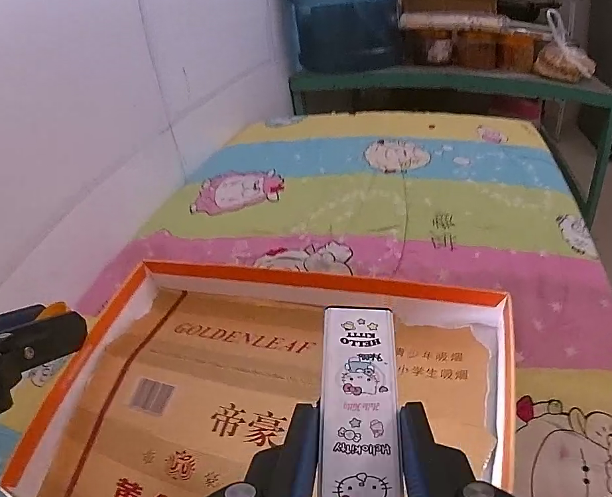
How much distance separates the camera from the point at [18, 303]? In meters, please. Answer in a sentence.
The point at [18, 303] lies at roughly 0.311 meters from the camera.
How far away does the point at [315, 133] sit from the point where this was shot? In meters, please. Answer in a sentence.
By my estimate, the point at [315, 133] is 0.625 meters from the camera.
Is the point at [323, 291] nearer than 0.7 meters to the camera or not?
yes
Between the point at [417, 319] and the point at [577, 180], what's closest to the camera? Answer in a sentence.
Between the point at [417, 319] and the point at [577, 180], the one closer to the camera is the point at [417, 319].
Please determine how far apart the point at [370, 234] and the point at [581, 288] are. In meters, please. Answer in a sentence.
The distance from the point at [370, 234] to the point at [581, 288] is 0.197 meters.
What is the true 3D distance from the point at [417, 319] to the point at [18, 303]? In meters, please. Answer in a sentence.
The actual distance between the point at [417, 319] and the point at [18, 303] is close to 0.354 meters.
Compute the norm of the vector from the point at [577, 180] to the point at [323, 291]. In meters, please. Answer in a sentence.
The real-world distance between the point at [577, 180] and the point at [323, 291] is approximately 1.627 meters.
